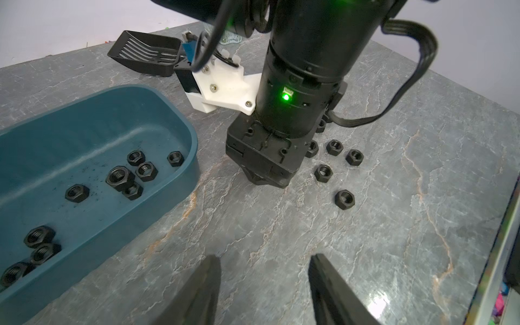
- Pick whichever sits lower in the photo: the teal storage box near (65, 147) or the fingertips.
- the fingertips
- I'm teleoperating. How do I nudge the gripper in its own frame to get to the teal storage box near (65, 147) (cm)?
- left by 24.0 centimeters / up by 0.1 centimeters / forward by 14.3 centimeters
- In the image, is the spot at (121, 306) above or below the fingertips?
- below
